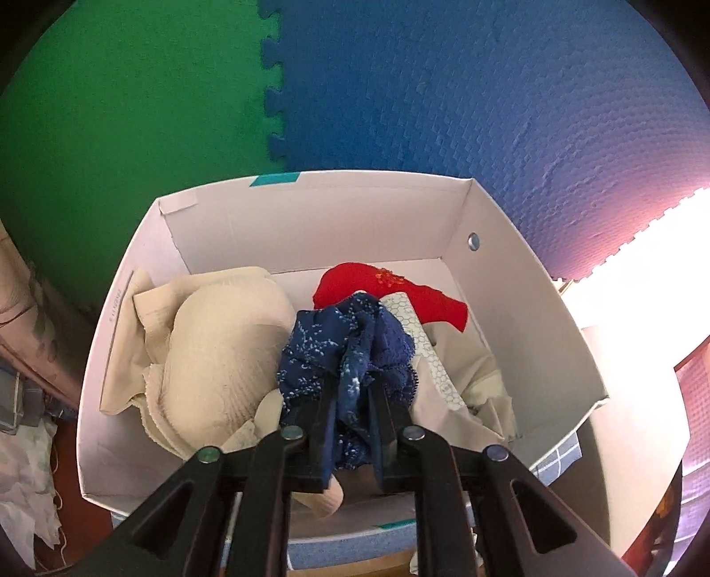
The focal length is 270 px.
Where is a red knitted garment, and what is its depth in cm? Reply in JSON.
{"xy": [344, 279], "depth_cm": 21.2}
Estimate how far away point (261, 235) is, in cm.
22.8
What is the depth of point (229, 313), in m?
0.141
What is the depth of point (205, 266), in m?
0.238
